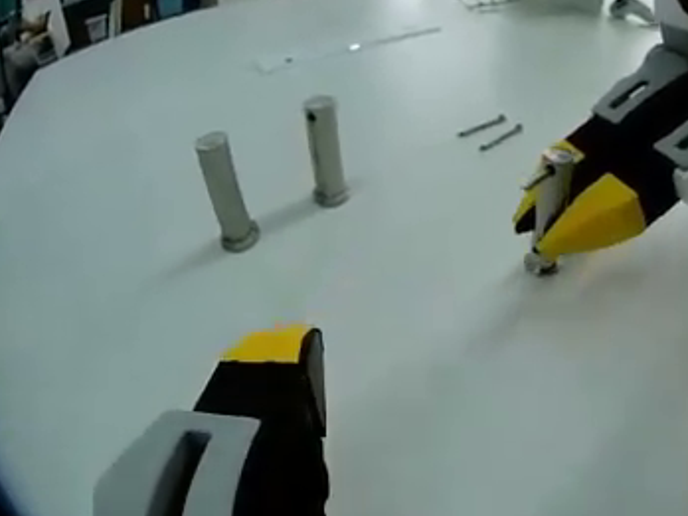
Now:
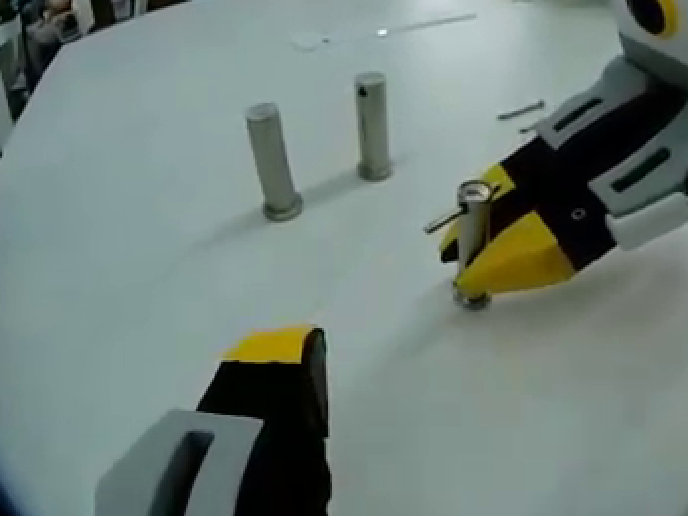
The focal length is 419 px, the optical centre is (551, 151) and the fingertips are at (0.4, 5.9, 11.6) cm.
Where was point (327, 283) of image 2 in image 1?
[289, 306]
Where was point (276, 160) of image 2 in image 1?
[228, 190]
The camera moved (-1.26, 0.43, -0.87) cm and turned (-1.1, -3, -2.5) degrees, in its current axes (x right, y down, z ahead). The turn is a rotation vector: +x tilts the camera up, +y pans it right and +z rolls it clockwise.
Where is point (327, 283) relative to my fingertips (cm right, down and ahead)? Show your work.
Same point in image 1: (289, 306)
Lens distortion: too large to triangulate
Depth by eye ≈ 17.5 cm
Right of the camera ≈ -10.9 cm
Down from the camera ≈ 6.4 cm
Offset = (right, down, depth) − fingertips = (-10.9, 6.4, 17.5) − (0.4, 5.9, 11.6) = (-11.3, 0.5, 5.9) cm
Is that point where the fingertips would close? no
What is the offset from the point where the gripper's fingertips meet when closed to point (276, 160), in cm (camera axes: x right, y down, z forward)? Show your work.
Same point in image 1: (228, 190)
Lens distortion: too large to triangulate
Depth by eye ≈ 18.8 cm
Right of the camera ≈ -14.7 cm
Down from the camera ≈ 0.5 cm
Offset = (right, down, depth) − fingertips = (-14.7, 0.5, 18.8) − (0.4, 5.9, 11.6) = (-15.1, -5.4, 7.2) cm
Is that point where the fingertips would close? no
